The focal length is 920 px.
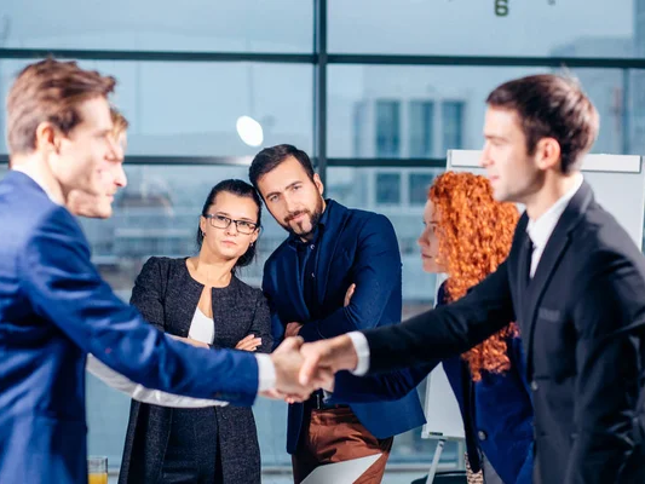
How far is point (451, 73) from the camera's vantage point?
6565mm

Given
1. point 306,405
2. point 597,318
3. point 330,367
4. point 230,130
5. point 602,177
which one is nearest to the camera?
point 597,318

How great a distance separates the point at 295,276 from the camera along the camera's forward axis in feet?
10.7

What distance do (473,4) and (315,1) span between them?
122cm

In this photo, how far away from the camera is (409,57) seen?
19.9ft

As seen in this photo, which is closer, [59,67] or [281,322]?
[59,67]

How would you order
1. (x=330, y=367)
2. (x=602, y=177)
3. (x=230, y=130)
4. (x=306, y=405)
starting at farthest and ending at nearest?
(x=230, y=130) > (x=602, y=177) > (x=306, y=405) > (x=330, y=367)

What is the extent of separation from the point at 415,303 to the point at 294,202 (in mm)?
3487

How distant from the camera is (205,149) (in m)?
6.04

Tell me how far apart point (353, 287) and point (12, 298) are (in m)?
1.65

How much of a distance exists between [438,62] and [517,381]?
4095 mm

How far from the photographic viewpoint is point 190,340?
317 cm

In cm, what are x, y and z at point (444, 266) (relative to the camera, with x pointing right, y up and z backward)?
(35, -7, -263)

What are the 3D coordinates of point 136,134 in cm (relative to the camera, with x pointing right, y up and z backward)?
(-125, 72, -619)

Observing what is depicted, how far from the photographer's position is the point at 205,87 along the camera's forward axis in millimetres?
6227

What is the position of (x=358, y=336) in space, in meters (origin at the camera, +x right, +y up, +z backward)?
(0.08, -0.22, -2.14)

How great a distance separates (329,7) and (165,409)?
3843 mm

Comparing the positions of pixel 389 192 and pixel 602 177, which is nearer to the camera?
pixel 602 177

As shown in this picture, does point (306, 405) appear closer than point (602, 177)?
Yes

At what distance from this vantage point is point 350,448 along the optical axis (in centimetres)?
309

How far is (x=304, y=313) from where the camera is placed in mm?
3274

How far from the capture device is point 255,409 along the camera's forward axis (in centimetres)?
632

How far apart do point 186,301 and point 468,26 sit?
13.2ft
